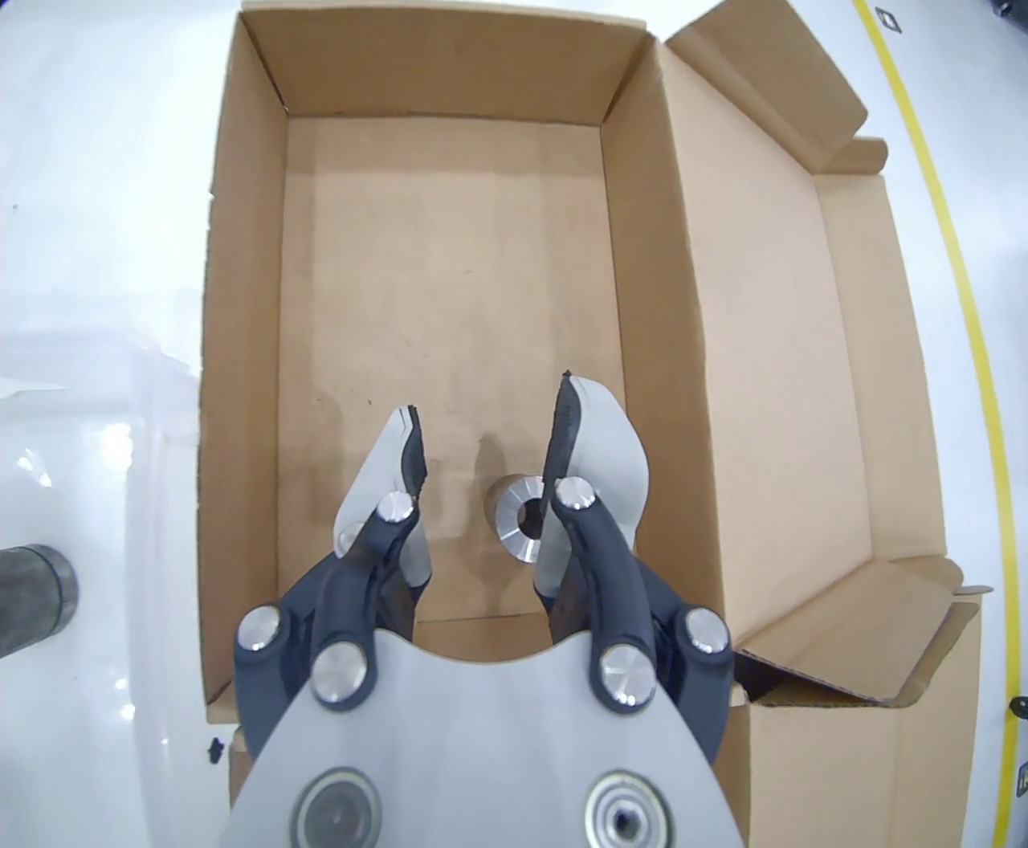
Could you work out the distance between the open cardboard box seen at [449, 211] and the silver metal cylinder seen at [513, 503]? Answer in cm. About 17.9 centimeters
